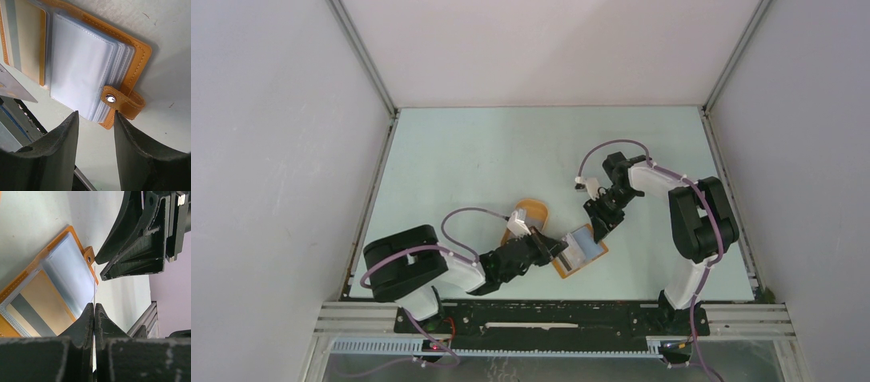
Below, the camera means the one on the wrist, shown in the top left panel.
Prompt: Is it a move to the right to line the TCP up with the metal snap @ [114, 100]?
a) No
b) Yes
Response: b)

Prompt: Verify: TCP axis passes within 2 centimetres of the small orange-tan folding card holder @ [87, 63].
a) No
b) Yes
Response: a)

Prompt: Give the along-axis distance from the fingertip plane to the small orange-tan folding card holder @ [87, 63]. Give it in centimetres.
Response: 2.6 centimetres.

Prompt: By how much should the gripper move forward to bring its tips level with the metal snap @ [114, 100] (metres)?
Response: 0.006 metres.

